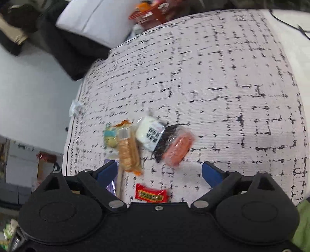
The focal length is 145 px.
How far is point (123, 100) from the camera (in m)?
0.342
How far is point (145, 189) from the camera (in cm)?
22.9
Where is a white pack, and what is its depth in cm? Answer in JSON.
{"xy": [149, 134], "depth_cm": 24.4}
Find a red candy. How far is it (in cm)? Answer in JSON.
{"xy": [151, 195], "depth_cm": 21.7}
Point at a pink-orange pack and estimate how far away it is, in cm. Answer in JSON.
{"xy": [179, 149], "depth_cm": 21.1}
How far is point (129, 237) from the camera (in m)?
0.038
